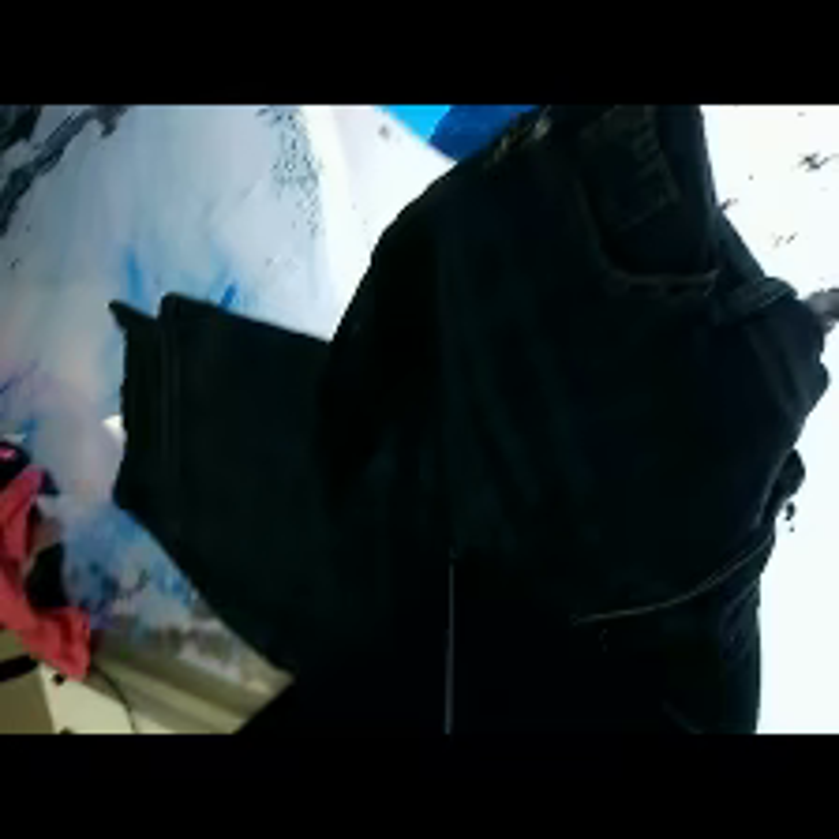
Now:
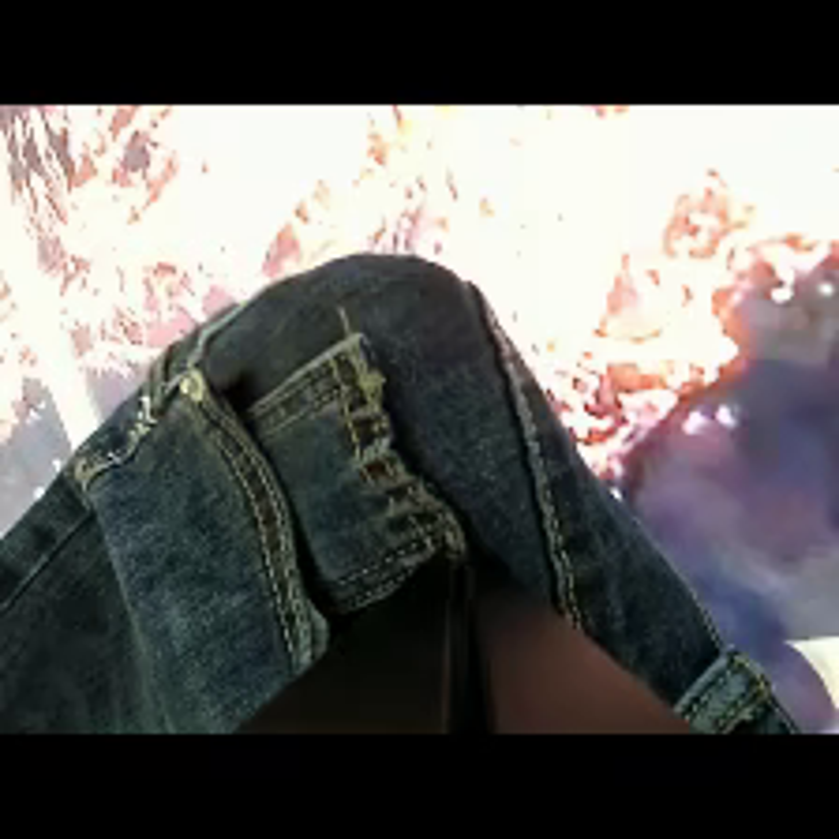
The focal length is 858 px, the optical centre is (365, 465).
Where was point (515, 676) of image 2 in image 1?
on the gripper
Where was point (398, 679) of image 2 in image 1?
on the gripper
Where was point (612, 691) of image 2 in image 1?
on the gripper
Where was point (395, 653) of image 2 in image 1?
on the gripper
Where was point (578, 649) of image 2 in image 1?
on the gripper
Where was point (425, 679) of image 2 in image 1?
on the gripper
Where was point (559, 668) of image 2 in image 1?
on the gripper
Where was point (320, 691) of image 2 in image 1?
on the gripper
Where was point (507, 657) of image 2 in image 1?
on the gripper
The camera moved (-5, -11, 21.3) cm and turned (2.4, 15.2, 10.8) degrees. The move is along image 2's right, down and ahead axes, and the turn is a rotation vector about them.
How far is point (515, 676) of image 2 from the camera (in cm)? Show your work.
Same point in image 1: it moves with the camera, so can't triangulate
Estimated depth ≈ 11.3 cm
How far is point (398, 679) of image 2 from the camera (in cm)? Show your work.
Same point in image 1: it moves with the camera, so can't triangulate
Estimated depth ≈ 11.0 cm
